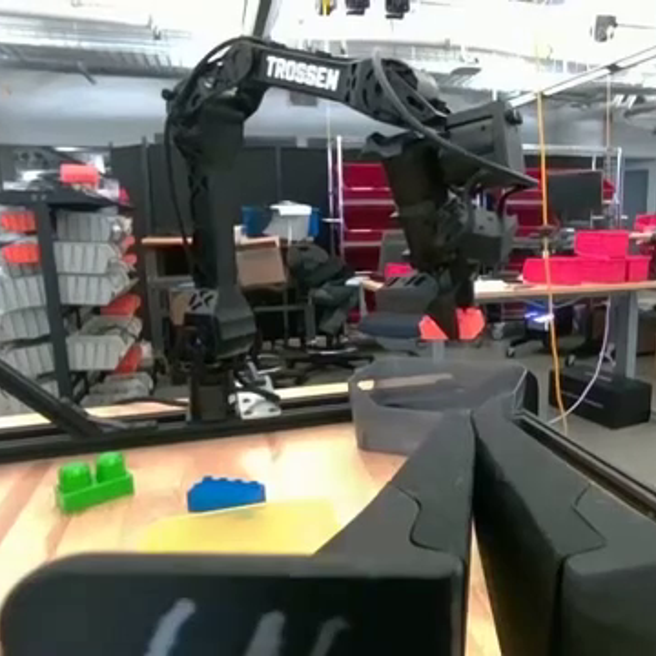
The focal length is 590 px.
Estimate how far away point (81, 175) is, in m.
2.64
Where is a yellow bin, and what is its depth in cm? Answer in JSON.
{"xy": [279, 527], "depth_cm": 41.4}
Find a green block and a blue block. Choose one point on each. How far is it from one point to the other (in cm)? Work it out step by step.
Green block: pixel (84, 491), depth ≈ 54.4 cm
Blue block: pixel (217, 492), depth ≈ 53.0 cm
Offset across the image ≈ 12.9 cm
Depth offset = 54.4 - 53.0 = 1.4 cm
Distance = √(offset across the image² + depth offset²) = √(12.9² + 1.4²) = 13.0 cm
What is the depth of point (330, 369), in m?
3.53
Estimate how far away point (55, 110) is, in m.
4.69
